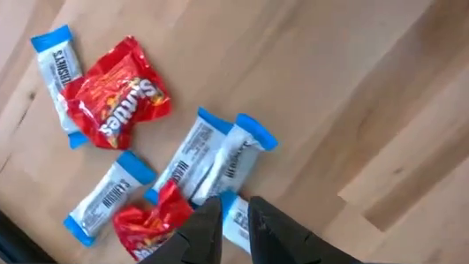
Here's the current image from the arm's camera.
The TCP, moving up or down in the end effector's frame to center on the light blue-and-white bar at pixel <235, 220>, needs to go 6 cm down.
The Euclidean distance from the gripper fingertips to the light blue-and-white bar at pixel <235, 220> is 11 cm.
